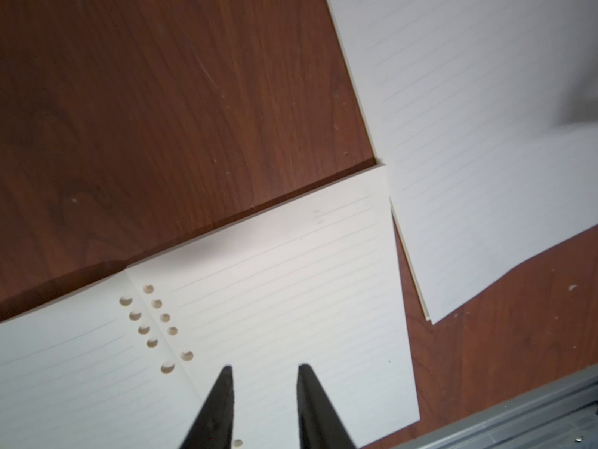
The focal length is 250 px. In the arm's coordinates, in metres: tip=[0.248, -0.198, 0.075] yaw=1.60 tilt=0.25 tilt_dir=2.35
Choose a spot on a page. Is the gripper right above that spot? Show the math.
Page: at (277, 293)
Where the gripper would land: (251, 284)
Offset right in the image ≈ 0.016 m
Offset up in the image ≈ -0.008 m
Image right, in the arm's axes = (cos(yaw), sin(yaw)) = (cos(1.60), sin(1.60)) = (-0.029, 1.000)
Image up, in the arm's axes = (-sin(yaw), cos(yaw)) = (-1.000, -0.029)
Move = offset right × image right + offset up × image up = 0.016 × (-0.029, 1.000) + (-0.008) × (-1.000, -0.029) = (0.008, 0.016) m
Target = tip + move = (0.248, -0.198) + (0.008, 0.016) = (0.256, -0.182) m
Length of the move = √(0.008² + 0.016²) = 0.018 m
Lined up (within 0.02 m)? 0.018 < 0.02, so yes
